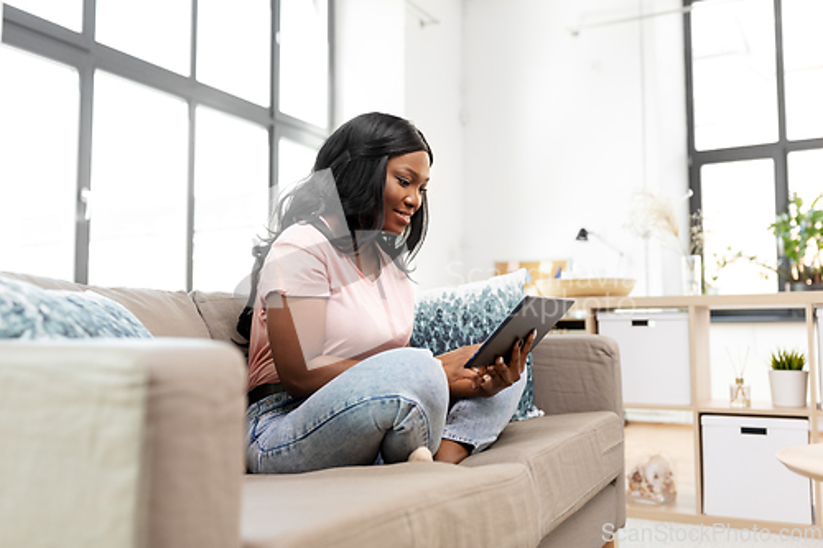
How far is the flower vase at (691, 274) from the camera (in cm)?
288.5
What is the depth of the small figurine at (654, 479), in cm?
249.2
